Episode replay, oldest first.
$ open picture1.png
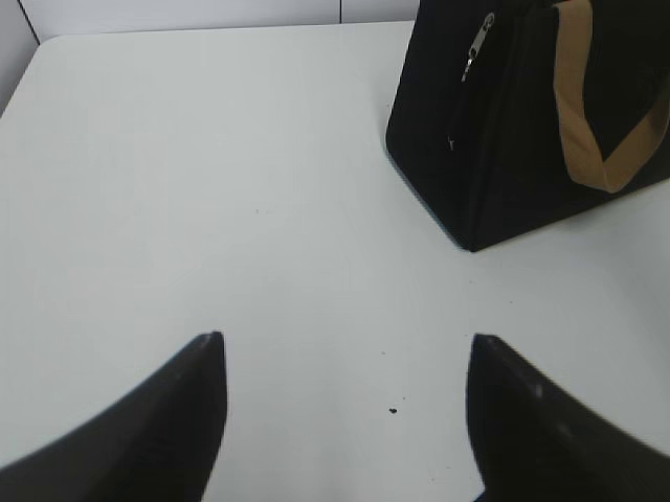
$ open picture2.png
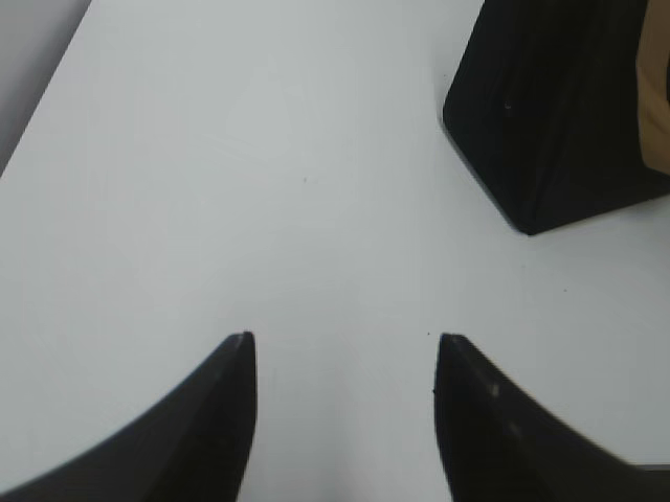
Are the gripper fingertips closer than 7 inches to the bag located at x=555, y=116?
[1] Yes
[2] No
2
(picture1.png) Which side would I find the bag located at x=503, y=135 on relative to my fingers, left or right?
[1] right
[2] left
1
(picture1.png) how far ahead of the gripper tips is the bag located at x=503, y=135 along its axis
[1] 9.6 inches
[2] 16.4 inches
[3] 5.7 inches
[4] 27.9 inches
1
